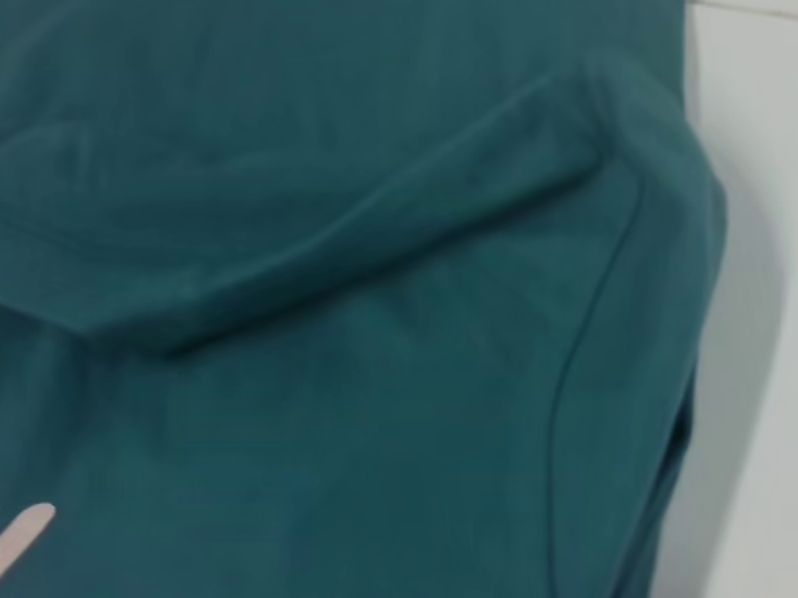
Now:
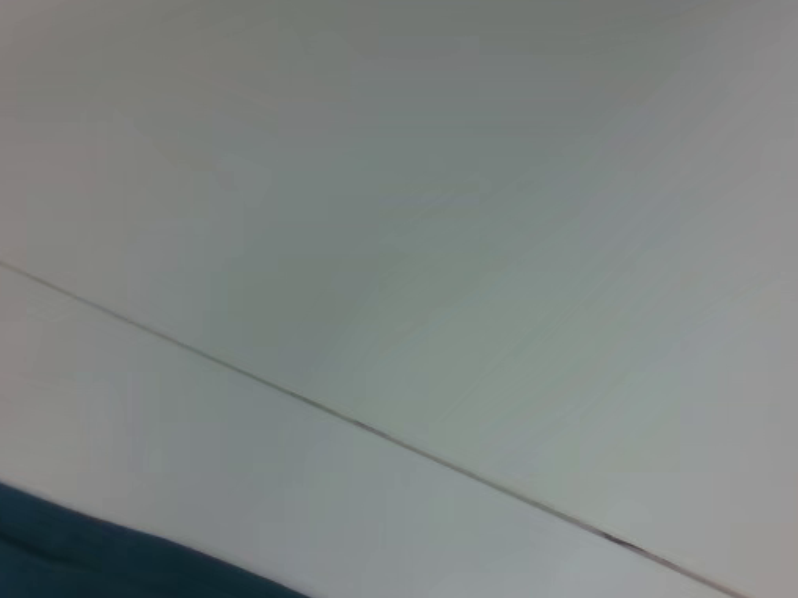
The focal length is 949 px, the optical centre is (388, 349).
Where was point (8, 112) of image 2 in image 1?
out of view
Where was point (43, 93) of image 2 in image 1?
out of view
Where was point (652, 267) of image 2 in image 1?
out of view
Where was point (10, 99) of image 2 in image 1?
out of view
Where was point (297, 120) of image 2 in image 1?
out of view
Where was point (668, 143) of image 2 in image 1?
out of view
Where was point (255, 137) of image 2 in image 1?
out of view
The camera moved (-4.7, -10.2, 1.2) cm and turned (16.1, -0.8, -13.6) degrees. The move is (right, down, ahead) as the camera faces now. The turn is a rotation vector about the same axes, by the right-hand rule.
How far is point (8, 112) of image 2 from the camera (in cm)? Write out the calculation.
Same point in image 1: out of view, so can't triangulate
Depth by eye: about 56.7 cm
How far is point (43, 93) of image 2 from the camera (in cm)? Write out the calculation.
Same point in image 1: out of view, so can't triangulate
Depth by eye: about 58.4 cm
